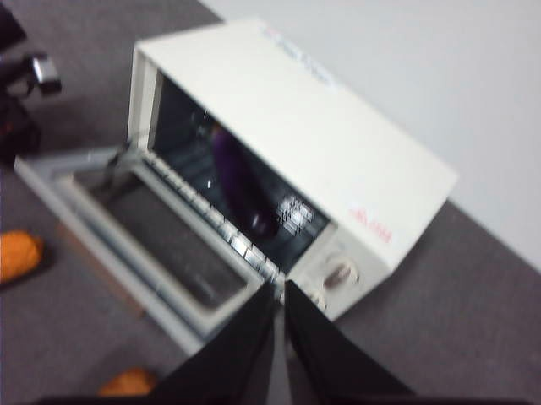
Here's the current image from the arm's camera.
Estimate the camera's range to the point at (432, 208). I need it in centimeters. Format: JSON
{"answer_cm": 41.7}
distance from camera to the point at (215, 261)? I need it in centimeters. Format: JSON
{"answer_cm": 51.5}
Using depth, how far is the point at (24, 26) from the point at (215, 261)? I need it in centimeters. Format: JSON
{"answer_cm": 54.8}
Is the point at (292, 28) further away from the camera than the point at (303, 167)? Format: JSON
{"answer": true}
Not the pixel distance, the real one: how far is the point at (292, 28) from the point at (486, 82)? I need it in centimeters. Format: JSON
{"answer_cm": 40.6}
